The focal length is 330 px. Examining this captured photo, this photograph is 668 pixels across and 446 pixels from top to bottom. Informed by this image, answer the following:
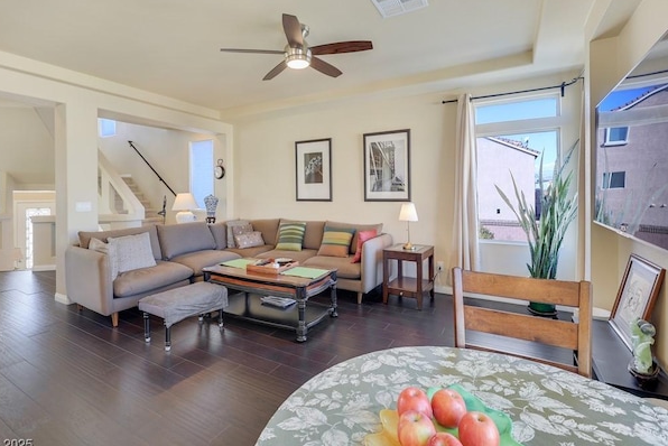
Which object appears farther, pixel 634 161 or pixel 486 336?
pixel 486 336

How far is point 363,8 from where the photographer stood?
2.64 metres

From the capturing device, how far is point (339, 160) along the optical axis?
504 centimetres

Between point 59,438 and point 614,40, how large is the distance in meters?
4.22

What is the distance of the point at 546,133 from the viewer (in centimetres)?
379

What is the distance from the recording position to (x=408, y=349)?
1212mm

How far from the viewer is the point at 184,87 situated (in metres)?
4.47

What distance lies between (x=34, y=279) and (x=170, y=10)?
477 cm

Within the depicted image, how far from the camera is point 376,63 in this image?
3.68m

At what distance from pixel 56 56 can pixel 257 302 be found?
3.37 m

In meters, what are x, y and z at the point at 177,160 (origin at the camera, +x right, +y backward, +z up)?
(-3.44, -7.21, 1.37)

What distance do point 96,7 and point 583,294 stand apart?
3622 millimetres

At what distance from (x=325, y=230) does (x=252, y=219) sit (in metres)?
1.82

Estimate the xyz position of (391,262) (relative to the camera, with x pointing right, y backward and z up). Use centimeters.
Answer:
(78, -454, -54)

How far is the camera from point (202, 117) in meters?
5.50

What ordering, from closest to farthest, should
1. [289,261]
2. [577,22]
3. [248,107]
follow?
[577,22]
[289,261]
[248,107]

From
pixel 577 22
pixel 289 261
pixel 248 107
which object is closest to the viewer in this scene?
pixel 577 22

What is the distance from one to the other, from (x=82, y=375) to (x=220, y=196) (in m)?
4.20

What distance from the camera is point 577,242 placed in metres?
3.35

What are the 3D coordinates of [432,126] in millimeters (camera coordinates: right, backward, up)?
(1276, -4340, 1267)

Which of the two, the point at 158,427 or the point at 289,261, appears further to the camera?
the point at 289,261

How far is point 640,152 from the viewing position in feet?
5.22
